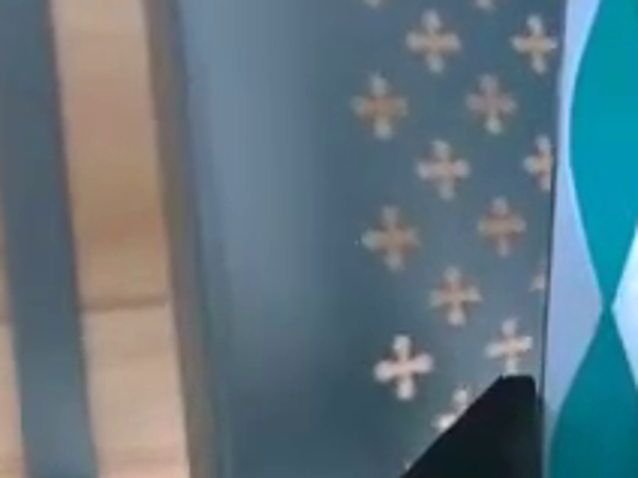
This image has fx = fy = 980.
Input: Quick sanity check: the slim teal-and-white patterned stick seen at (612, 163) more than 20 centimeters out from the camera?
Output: No.
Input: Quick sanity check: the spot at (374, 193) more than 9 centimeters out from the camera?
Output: Yes.
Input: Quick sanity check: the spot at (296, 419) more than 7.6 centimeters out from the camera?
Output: Yes.
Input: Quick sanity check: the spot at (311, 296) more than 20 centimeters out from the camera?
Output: No.
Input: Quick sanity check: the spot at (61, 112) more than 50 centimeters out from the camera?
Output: No.
